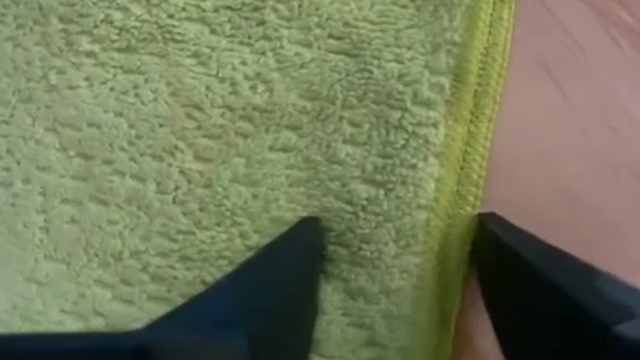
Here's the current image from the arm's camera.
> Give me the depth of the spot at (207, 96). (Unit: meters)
0.112 m
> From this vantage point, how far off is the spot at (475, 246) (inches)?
3.9 in
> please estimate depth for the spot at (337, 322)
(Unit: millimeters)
98 mm
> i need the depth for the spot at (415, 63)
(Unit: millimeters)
104 mm
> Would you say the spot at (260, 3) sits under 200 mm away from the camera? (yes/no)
yes
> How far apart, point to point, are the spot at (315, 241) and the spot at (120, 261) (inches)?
1.8 in
